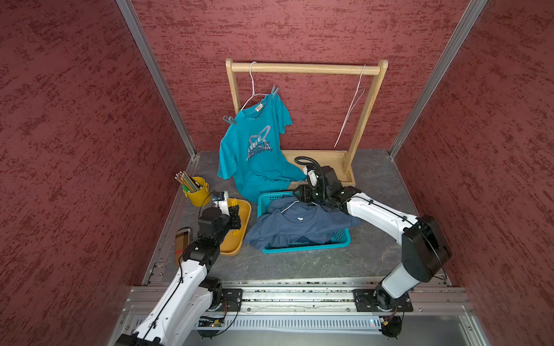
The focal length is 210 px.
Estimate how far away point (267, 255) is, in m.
0.861
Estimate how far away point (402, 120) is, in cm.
110.1
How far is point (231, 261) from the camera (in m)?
0.842
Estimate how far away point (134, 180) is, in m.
0.787
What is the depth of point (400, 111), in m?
1.056
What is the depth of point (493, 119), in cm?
67.5
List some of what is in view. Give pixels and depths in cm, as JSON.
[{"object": "teal t-shirt", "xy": [253, 152], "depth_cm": 99.3}, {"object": "coloured pencils bunch", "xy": [189, 184], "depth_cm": 92.6}, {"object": "grey clothespin on teal shoulder", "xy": [230, 120], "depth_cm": 70.9}]
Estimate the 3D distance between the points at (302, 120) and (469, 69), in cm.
67.6
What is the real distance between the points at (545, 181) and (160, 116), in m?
1.338
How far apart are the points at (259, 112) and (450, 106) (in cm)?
77.3
